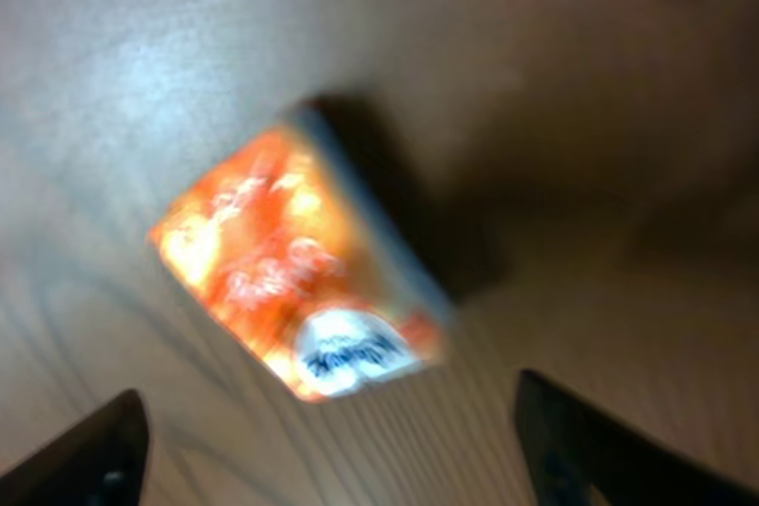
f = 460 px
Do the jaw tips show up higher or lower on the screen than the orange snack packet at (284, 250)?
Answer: Lower
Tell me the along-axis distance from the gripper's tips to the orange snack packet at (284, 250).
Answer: Approximately 0.030m
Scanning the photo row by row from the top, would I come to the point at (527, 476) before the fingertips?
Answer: No
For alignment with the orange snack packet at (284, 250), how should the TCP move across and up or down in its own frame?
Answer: 0.008m left; 0.024m up
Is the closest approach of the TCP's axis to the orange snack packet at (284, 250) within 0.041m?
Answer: Yes
